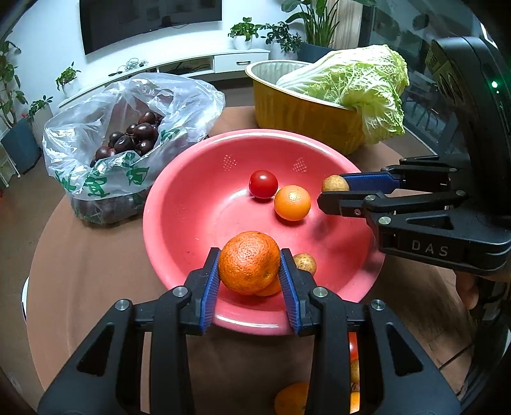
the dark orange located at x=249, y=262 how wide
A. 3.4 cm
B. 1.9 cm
A
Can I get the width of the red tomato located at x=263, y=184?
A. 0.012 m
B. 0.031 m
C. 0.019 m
B
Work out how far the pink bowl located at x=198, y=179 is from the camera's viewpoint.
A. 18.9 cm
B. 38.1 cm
A
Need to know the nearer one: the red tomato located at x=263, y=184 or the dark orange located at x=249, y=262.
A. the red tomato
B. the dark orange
B
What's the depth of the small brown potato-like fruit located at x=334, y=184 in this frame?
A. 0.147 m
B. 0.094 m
A
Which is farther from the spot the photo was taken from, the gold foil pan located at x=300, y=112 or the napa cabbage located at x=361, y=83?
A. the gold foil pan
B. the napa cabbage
A
